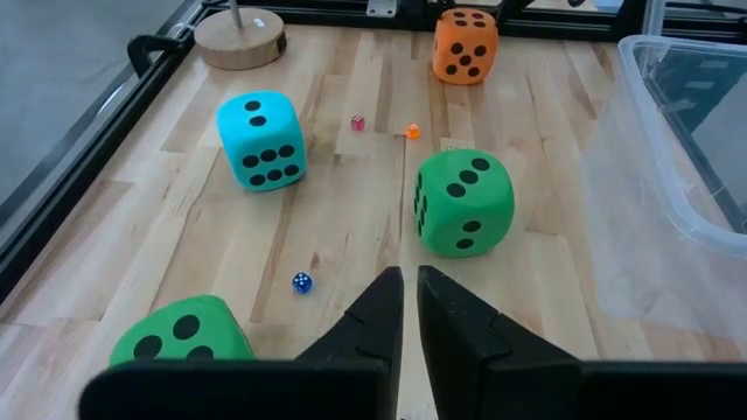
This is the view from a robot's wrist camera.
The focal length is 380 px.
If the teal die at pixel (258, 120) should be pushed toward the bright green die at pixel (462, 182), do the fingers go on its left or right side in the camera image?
left
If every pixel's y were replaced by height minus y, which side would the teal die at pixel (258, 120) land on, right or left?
left
